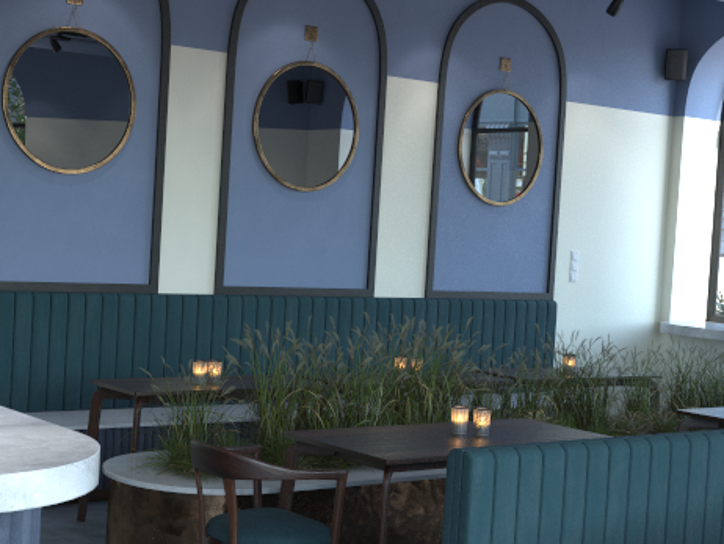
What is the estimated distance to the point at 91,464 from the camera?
10.2 feet

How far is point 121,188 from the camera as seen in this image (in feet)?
27.5

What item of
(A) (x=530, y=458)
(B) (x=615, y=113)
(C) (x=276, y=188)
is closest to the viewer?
(A) (x=530, y=458)

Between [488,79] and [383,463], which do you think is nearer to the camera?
[383,463]

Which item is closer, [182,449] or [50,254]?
[182,449]

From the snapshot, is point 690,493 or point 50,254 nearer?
point 690,493

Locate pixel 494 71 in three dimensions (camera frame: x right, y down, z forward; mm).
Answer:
(968, -1469, 10225)

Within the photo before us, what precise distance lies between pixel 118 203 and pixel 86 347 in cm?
89

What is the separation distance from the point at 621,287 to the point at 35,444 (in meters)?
8.52

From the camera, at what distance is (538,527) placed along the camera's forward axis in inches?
183

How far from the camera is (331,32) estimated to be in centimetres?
928

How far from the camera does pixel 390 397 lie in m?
6.95

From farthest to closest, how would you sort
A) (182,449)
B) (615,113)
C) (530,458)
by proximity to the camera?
(615,113) → (182,449) → (530,458)

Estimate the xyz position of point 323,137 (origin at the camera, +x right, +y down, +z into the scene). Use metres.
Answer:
(-0.26, -0.90, 9.27)

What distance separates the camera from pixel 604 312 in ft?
36.6

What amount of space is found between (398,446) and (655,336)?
628 cm

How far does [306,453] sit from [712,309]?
668 cm

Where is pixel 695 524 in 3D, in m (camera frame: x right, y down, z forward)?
(1.23, 0.94, 5.17)

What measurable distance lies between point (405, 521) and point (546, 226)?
4462 millimetres

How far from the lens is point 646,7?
11217 mm

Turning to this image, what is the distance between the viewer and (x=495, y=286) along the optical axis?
1037 cm

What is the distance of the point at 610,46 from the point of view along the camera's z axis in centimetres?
1098

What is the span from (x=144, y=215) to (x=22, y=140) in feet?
3.02
